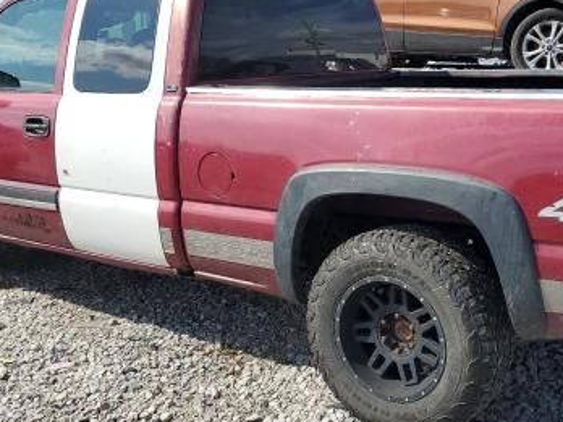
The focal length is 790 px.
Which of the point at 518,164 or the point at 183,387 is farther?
the point at 183,387

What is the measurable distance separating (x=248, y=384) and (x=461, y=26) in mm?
5077

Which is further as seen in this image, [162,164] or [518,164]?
[162,164]

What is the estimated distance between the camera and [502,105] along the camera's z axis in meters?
2.57

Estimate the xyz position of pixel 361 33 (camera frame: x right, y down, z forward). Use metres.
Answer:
(0.44, -0.99, 4.37)

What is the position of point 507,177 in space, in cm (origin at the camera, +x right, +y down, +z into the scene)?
(74, -11, 256)

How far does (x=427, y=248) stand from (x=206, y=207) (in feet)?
3.38

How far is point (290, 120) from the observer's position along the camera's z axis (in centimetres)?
309

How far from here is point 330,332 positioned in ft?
10.2

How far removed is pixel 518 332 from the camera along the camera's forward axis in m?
2.70

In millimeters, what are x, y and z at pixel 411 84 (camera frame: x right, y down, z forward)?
(793, -768, 4789)

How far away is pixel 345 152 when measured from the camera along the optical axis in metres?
2.94

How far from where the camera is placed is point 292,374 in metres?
3.66

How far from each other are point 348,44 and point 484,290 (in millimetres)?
1945

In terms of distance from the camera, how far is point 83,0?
3996 mm

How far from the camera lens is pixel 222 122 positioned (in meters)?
3.28

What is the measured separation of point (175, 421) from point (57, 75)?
1840 millimetres

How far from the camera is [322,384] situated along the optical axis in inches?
140

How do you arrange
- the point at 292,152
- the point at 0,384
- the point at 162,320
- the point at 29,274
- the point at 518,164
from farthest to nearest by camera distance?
1. the point at 29,274
2. the point at 162,320
3. the point at 0,384
4. the point at 292,152
5. the point at 518,164

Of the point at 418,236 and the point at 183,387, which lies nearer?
the point at 418,236

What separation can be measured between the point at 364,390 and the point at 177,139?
1.31 metres

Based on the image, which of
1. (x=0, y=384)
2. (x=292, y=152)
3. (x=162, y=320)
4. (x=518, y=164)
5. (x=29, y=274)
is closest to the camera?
(x=518, y=164)

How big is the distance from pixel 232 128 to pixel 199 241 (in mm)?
537
